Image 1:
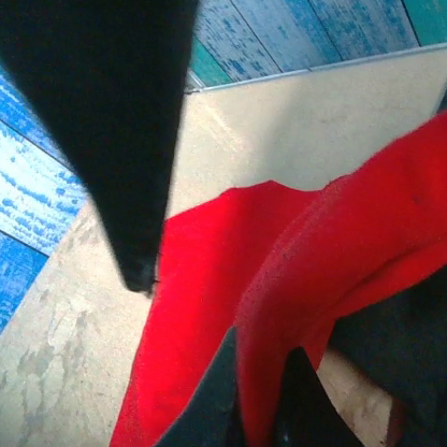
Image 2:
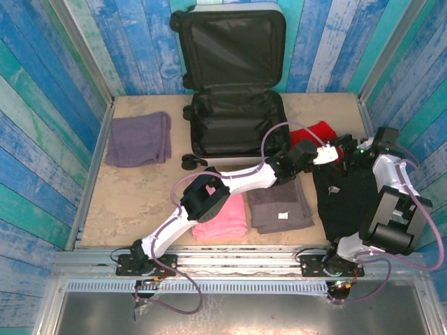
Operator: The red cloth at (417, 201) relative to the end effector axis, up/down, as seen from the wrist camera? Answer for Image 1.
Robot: In the gripper's frame, the red cloth at (417, 201) sits relative to its pointing line, up or down, at 2.9 cm up.
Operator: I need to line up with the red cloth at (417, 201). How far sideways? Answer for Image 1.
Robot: To be in line with the red cloth at (417, 201), the fingertips should slide 3.6 cm right.
